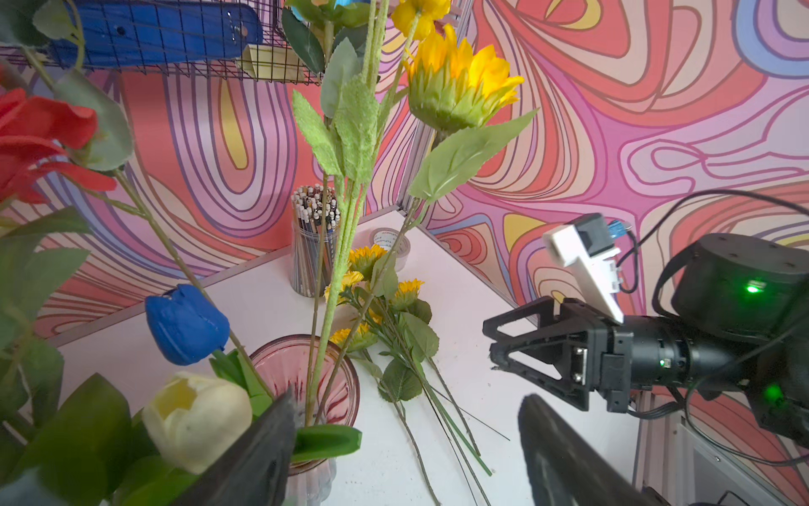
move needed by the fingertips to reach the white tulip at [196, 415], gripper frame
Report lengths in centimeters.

Left 8.2 cm, down 1.7 cm and forward 0.9 cm.

